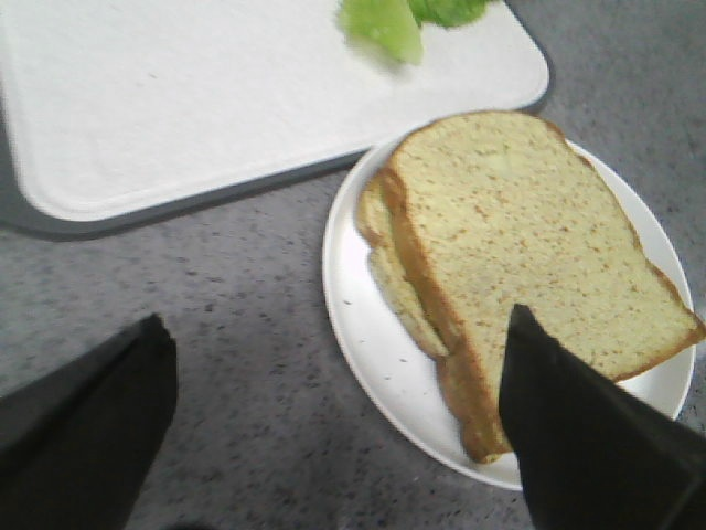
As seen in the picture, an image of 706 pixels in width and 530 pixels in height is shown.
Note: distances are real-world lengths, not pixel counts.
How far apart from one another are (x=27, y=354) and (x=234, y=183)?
0.110 m

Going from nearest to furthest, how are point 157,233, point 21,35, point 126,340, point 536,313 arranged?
point 126,340
point 536,313
point 157,233
point 21,35

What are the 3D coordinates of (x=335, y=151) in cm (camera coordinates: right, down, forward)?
(-0.9, -4.6, 27.9)

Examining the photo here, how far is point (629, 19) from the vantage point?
15.95 inches

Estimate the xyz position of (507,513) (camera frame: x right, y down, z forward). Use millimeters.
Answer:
(63, 112, 223)

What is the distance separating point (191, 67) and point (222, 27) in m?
0.036

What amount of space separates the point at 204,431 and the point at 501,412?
13.8 cm

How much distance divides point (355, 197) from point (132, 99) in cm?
12.0

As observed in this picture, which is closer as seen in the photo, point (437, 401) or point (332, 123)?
point (437, 401)

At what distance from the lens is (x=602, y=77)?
36.5cm

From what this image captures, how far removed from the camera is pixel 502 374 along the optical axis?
0.118m

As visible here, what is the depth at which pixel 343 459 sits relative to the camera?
0.220 meters

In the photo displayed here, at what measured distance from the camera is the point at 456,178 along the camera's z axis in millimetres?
245

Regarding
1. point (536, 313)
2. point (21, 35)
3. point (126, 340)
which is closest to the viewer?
point (126, 340)

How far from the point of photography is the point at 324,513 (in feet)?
0.690

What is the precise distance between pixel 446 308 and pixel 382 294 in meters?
0.039

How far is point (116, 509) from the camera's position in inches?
3.53

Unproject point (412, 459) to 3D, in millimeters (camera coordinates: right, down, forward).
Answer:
(24, 91, 225)

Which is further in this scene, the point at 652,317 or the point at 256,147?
the point at 256,147

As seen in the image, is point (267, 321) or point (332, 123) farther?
point (332, 123)

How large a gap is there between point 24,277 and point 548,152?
0.241 m

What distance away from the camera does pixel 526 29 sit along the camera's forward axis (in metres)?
0.372

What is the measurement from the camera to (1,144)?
9.48 inches
